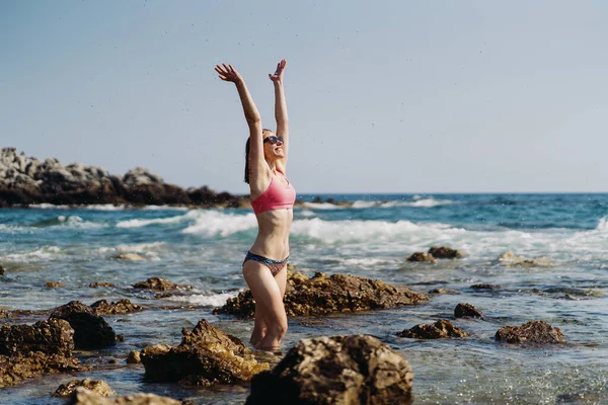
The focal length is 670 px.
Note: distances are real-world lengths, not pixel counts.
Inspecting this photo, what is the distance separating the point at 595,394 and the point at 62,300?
815cm

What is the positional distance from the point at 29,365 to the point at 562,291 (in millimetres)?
8544

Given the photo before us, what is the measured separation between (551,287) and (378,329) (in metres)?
5.35

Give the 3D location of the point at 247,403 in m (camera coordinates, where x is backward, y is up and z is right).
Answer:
(-3.89, -1.17, -0.33)

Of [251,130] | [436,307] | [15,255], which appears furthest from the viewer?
[15,255]

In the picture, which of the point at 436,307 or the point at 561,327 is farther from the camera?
the point at 436,307

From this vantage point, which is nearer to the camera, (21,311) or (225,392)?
(225,392)

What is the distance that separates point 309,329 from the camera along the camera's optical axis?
7.63 metres

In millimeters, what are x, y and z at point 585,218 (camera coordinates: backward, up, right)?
(-41219, -965, 17274)

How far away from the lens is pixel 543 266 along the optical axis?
15648mm

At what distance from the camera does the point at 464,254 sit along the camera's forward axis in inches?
756

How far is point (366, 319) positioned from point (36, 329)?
158 inches

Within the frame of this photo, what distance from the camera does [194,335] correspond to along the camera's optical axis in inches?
229

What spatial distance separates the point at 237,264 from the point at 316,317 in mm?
8670

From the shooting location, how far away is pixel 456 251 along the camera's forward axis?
61.1 ft

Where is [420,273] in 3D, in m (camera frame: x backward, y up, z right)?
(-14.48, -1.54, 2.50)

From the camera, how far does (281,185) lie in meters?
5.94

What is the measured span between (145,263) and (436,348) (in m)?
12.5

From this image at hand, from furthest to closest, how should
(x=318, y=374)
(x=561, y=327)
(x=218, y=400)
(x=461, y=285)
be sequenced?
1. (x=461, y=285)
2. (x=561, y=327)
3. (x=218, y=400)
4. (x=318, y=374)

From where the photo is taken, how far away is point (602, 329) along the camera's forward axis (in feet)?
24.7

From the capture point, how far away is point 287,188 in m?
6.00

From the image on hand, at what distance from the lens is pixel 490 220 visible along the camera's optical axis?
143 ft

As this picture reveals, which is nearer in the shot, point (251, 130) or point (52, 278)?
point (251, 130)
